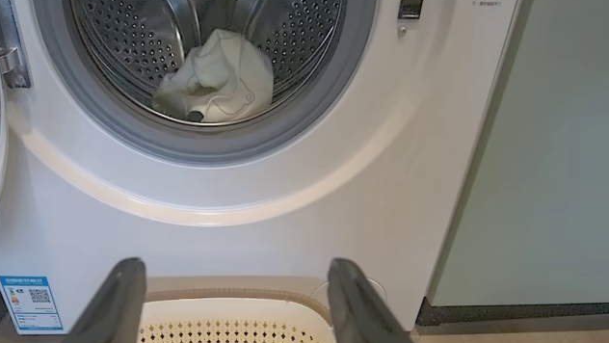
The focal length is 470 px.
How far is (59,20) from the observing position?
0.450 metres

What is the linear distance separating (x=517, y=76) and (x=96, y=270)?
552mm

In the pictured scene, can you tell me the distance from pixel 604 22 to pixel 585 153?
0.504 feet

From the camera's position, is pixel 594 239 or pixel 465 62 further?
pixel 594 239

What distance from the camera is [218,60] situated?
0.633m

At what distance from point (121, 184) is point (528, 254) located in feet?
1.774

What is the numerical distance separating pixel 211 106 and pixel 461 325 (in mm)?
524

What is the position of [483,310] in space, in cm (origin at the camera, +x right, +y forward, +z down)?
(27.1, 75.1, 21.5)

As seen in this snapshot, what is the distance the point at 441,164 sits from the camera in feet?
1.885

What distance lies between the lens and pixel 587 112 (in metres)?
0.564

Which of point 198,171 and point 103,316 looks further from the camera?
point 198,171

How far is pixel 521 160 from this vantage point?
0.585 metres

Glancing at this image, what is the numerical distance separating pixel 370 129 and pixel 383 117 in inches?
0.77

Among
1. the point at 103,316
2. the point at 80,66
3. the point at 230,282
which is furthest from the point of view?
the point at 230,282

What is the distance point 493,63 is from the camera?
51.5 cm

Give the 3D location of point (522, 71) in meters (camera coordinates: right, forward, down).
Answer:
(0.222, 0.527, -0.101)

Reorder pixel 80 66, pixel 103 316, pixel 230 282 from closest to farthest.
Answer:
pixel 103 316 → pixel 80 66 → pixel 230 282

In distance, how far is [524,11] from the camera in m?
0.494

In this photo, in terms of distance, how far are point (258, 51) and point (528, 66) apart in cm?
32.0

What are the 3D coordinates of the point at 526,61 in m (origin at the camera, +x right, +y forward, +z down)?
(0.223, 0.521, -0.110)

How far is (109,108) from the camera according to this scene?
1.659ft

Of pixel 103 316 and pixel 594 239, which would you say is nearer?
pixel 103 316

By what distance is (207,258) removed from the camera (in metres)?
0.616
